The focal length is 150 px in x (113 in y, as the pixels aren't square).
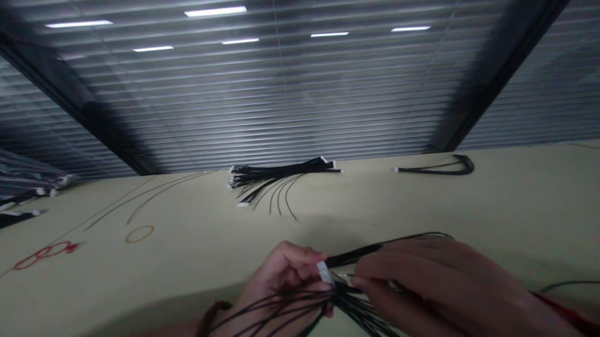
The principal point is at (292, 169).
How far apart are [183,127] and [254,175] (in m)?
0.311

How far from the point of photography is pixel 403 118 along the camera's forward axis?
1.574ft

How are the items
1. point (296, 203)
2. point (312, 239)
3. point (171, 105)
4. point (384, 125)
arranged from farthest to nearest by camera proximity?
1. point (384, 125)
2. point (171, 105)
3. point (296, 203)
4. point (312, 239)

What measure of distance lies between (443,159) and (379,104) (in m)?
0.299

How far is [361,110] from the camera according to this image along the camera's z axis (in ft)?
1.464

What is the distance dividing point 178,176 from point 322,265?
1.779ft

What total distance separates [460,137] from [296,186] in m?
0.574

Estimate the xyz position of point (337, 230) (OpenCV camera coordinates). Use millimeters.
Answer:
(79, 142, 261)

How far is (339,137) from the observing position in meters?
0.508

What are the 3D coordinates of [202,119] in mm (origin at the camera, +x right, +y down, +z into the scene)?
(-274, -206, 454)

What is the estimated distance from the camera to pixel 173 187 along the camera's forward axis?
42.1cm

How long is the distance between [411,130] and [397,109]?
0.126 meters

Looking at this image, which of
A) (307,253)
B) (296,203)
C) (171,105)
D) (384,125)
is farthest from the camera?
(384,125)

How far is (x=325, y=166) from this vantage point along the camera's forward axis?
46.2cm

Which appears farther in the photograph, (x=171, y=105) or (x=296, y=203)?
(x=171, y=105)

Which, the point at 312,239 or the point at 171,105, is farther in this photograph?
the point at 171,105

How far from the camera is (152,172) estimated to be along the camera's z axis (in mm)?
563

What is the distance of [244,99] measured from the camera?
1.379 ft

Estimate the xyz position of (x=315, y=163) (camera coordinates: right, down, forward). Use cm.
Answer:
(7.5, -2.7, 47.8)

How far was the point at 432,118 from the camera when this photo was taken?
49.0 centimetres

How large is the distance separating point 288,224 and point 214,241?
0.446 feet

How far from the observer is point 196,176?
0.478m
